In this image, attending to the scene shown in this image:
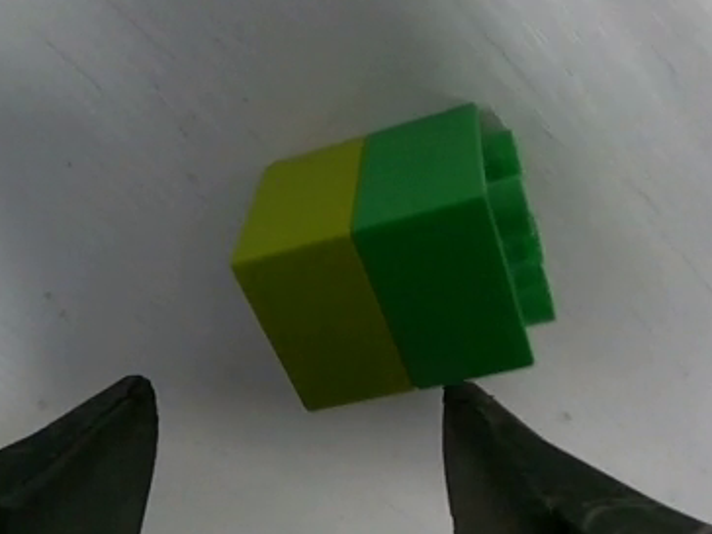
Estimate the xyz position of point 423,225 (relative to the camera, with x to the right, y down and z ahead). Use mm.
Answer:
(9, -5, 105)

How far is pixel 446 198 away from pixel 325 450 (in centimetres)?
9.2

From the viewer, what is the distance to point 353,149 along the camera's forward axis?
12.9 centimetres

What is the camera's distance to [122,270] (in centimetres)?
15.4

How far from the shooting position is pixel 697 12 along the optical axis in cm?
11.7

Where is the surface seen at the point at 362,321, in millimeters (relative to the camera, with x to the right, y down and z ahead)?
(1, 8, 115)

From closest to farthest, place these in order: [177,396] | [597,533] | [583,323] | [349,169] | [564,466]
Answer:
[597,533] < [564,466] < [349,169] < [583,323] < [177,396]

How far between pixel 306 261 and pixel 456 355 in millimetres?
27

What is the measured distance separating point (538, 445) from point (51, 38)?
0.101 metres

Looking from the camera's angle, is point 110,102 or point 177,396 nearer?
point 110,102

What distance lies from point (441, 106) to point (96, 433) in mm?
75

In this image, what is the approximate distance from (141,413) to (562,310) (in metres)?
0.082

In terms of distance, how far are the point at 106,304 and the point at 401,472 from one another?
0.078 meters

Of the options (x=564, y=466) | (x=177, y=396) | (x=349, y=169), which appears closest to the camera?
(x=564, y=466)

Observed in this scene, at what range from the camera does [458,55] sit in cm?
12.3

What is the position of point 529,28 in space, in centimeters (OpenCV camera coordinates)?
(2.6, -3.6, 12.0)

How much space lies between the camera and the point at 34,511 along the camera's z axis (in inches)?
3.44

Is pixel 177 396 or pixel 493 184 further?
pixel 177 396

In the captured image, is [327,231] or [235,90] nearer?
[327,231]

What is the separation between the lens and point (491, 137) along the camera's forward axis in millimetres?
127

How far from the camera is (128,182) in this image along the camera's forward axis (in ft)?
0.465

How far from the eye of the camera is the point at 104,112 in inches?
5.29

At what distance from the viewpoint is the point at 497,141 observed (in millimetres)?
126
